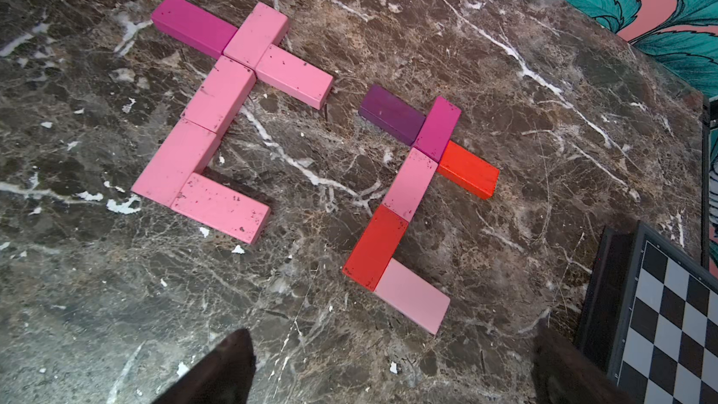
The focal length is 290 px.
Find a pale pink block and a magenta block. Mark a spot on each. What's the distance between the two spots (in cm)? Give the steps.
Pale pink block: pixel (402, 289), depth ≈ 23.5 cm
Magenta block: pixel (181, 20), depth ≈ 24.4 cm
Difference in the image plane ≈ 27.8 cm
Depth difference = 24.4 - 23.5 = 0.9 cm
Total distance = sqrt(difference in the image plane^2 + depth difference^2) = sqrt(27.8^2 + 0.9^2) = 27.8 cm
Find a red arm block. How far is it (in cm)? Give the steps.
Pixel: (370, 257)
Edge pixels: (359, 239), (391, 256)
Size in the image = sqrt((391 - 359)^2 + (256 - 239)^2) = 36 px
True size ≈ 2.9 cm
Depth = focal length * true size / size in the image = 290 * 2.9 / 36 = 23.4 cm
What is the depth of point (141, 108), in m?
0.232
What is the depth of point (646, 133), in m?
0.384
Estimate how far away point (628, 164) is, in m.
0.360
